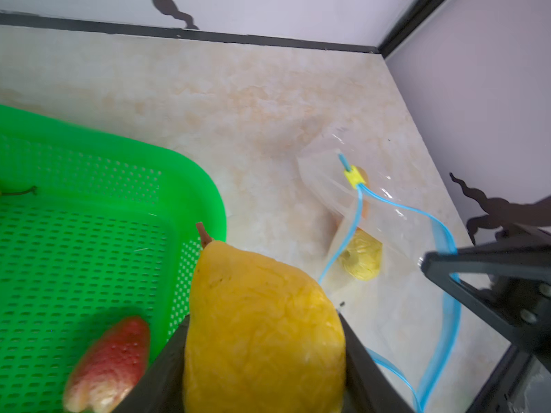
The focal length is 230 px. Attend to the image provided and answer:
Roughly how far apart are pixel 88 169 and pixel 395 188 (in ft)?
1.722

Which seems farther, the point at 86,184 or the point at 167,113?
the point at 167,113

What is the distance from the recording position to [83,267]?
230 mm

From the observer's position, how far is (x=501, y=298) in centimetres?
18.9

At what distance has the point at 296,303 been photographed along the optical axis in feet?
0.228

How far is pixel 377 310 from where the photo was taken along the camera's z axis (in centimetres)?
40.0

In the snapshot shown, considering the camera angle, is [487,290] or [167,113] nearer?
[487,290]

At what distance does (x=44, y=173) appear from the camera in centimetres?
20.4

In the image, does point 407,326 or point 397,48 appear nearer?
point 407,326

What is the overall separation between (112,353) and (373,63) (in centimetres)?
73.5

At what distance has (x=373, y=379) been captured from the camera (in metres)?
0.066

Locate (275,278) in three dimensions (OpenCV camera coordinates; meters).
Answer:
(0.000, 0.021, 0.075)

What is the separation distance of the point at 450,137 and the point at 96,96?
76.5 centimetres

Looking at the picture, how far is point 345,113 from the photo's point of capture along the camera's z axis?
0.500m

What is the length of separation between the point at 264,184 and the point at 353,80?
0.364 metres

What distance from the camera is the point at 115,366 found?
0.623 feet

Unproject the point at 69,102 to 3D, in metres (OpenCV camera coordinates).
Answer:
(-0.257, -0.121, 0.263)

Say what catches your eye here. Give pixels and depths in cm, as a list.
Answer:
- yellow pear-shaped plastic toy fruit [257,297]: 6.9 cm
